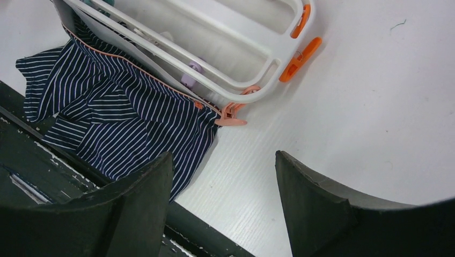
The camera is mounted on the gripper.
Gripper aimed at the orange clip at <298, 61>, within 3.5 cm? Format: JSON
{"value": false}

